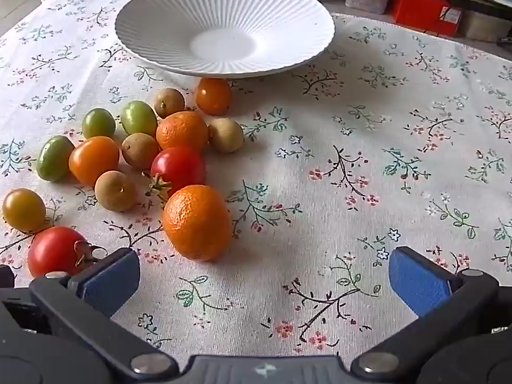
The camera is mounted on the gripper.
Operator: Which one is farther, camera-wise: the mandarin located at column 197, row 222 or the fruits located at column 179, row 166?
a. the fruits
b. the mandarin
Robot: a. the fruits
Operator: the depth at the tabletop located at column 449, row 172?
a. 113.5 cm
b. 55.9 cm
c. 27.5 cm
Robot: c. 27.5 cm
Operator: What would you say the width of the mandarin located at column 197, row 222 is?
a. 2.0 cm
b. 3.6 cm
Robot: b. 3.6 cm
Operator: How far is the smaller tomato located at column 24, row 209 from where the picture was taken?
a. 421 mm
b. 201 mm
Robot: b. 201 mm
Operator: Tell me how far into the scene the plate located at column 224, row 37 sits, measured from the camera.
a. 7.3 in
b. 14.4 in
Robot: b. 14.4 in
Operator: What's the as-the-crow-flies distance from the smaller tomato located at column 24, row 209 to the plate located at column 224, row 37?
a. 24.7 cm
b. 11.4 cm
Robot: a. 24.7 cm
